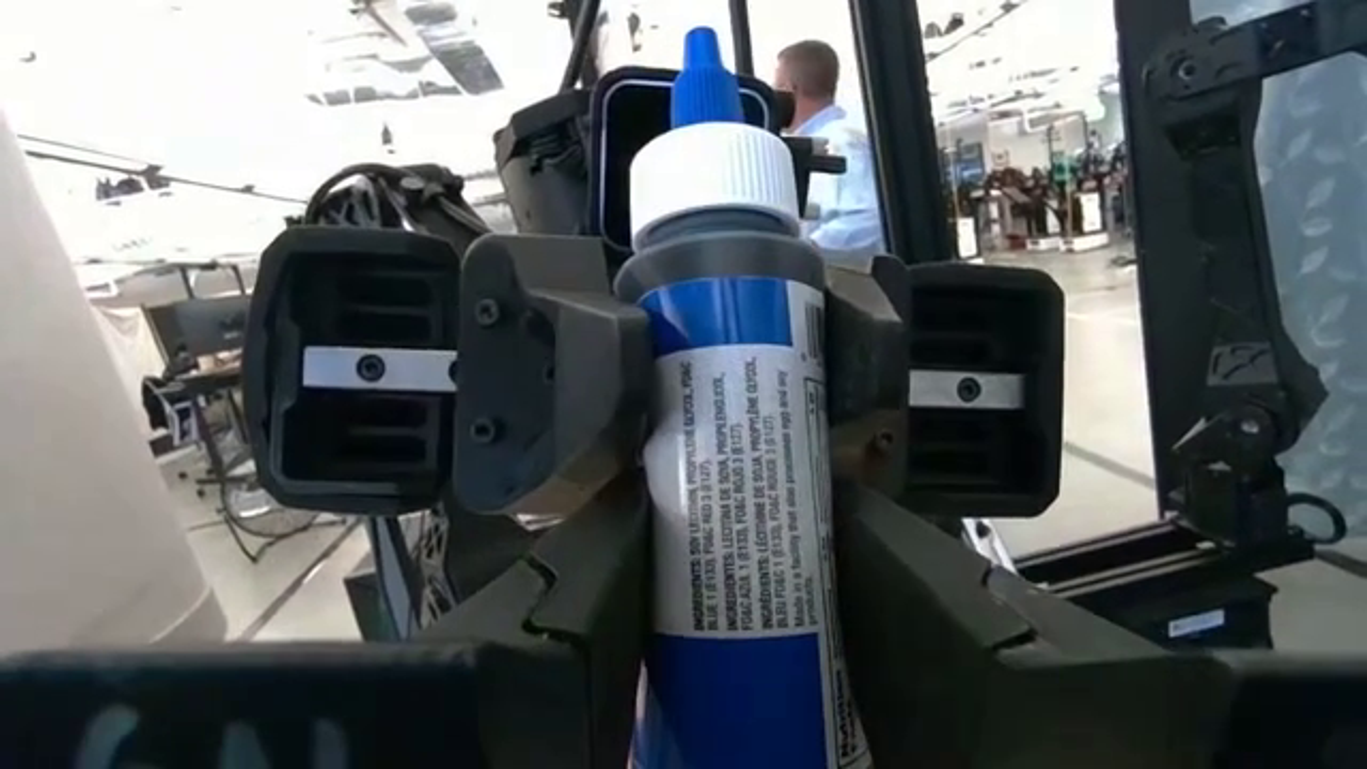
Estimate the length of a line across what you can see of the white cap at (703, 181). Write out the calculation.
Real size ≈ 2.5 cm
Edges: (630, 188), (794, 174)
Size in the image = sqrt((794 - 630)^2 + (188 - 174)^2) = 165 px
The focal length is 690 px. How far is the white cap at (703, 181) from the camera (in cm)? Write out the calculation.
Depth = focal length * real size / size in the image = 690 * 2.5 / 165 = 10.5 cm
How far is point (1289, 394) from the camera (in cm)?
50.8
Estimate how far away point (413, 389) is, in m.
0.163
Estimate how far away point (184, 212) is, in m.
3.610
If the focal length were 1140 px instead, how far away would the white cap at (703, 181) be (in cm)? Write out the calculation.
Depth = focal length * real size / size in the image = 1140 * 2.5 / 165 = 17.3 cm
